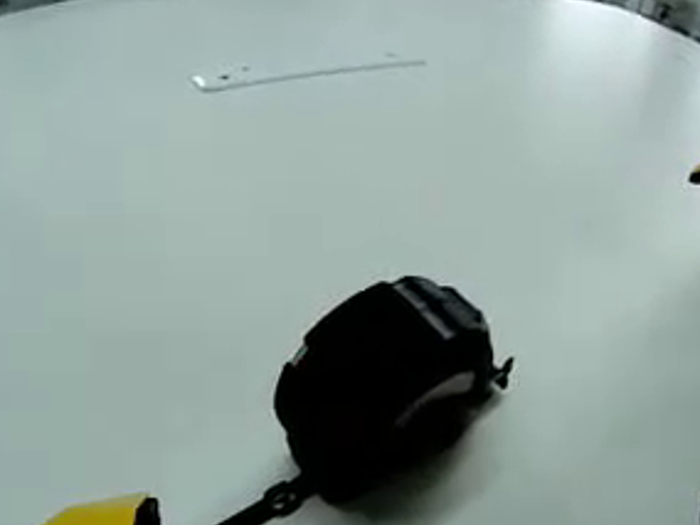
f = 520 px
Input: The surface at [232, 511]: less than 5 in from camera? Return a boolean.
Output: false
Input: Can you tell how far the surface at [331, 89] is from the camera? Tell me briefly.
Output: Its depth is about 21.1 in.
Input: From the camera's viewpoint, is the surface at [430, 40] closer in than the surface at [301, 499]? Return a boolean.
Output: false
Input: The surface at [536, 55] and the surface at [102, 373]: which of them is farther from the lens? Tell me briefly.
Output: The surface at [536, 55], by depth.
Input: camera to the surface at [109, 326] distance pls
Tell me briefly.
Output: 10.4 in.
